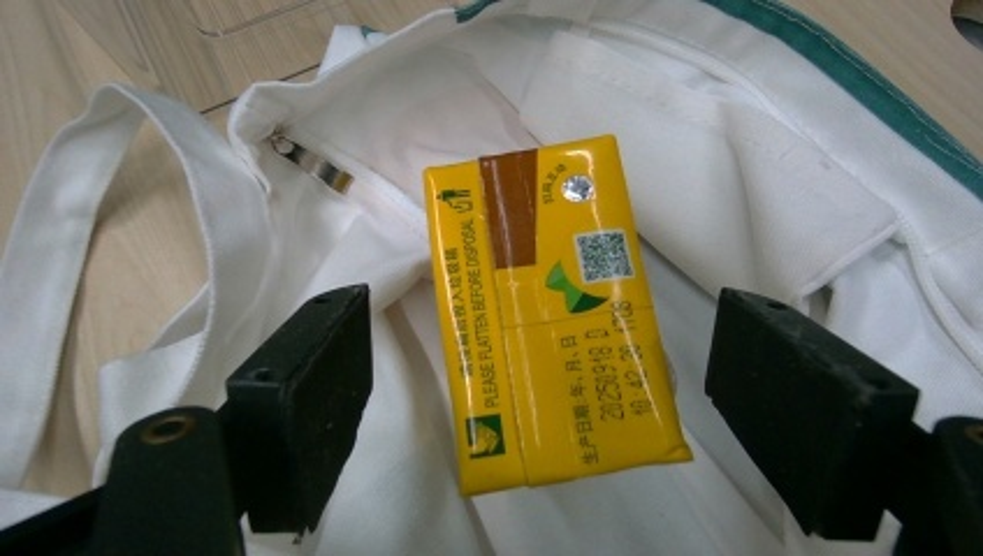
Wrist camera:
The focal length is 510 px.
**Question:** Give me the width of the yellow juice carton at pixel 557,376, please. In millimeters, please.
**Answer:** 38 millimeters

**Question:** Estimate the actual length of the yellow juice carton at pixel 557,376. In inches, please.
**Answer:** 2.4 inches

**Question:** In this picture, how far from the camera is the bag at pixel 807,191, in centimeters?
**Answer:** 15.7 centimeters

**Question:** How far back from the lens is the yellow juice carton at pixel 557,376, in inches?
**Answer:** 3.5 inches

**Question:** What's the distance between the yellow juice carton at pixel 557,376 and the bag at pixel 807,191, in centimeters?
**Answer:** 12.0 centimeters

